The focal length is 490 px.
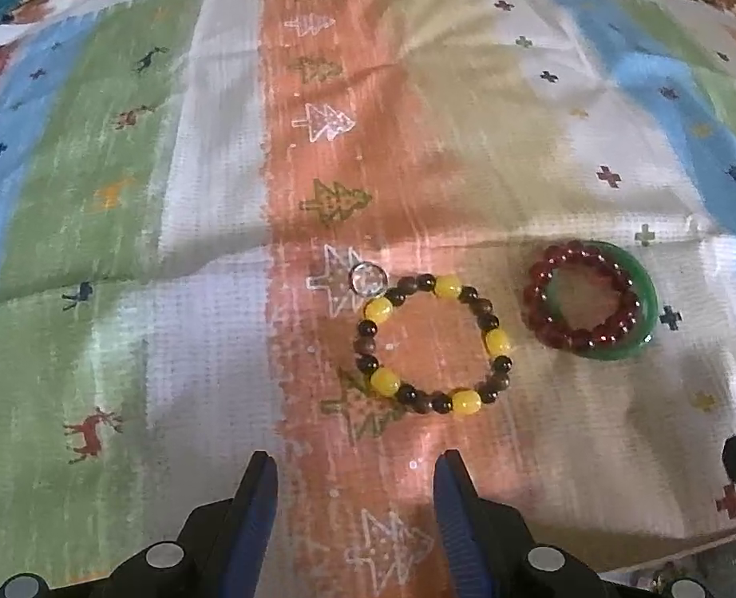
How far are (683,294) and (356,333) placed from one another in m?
0.20

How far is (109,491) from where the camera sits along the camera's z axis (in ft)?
0.64

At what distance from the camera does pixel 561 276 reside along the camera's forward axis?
264mm

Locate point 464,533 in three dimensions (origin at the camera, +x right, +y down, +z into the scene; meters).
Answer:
(0.020, 0.046, 0.088)

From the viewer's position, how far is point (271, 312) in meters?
0.24

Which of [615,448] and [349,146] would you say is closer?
[615,448]

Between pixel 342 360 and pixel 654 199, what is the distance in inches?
9.59

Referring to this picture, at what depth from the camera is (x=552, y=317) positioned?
0.25 m

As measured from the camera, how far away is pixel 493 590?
6.9 centimetres

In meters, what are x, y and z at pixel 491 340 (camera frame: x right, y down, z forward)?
(0.063, 0.021, 0.245)

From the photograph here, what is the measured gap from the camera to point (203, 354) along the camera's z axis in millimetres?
230

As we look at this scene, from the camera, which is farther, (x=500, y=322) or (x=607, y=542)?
(x=500, y=322)

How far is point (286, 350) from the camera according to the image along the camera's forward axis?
0.23 metres

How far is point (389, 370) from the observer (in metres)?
0.23

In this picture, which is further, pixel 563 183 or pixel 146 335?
pixel 563 183

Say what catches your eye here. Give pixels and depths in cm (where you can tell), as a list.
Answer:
- yellow bracelet (429,346)
- striped cloth (82,154): 30.0 cm

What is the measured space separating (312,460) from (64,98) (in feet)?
1.20

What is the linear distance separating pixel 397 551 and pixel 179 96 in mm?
335
